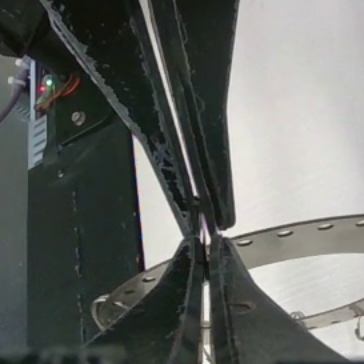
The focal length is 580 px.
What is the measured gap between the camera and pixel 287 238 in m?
0.171

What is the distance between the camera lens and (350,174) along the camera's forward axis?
0.380m

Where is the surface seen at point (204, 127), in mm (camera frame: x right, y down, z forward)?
(6, -13, 137)

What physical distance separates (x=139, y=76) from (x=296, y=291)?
0.915 ft

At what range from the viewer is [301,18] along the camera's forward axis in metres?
0.450

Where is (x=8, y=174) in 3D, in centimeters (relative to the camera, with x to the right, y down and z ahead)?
(-18.1, -0.8, 61.3)

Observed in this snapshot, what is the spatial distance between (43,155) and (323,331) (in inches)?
13.62

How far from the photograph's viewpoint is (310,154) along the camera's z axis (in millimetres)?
404

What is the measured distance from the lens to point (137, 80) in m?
0.127

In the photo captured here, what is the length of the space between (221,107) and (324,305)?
0.258m

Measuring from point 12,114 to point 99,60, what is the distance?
0.554 m

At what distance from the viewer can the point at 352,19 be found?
0.421m

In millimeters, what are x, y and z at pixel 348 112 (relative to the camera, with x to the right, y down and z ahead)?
(117, -48, 397)

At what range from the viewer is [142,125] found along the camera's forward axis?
134mm

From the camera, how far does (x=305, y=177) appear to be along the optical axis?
399 mm

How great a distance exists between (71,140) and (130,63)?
0.450 metres

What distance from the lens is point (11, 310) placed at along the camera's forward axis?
53.8 centimetres

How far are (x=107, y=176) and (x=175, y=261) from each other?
0.401 meters
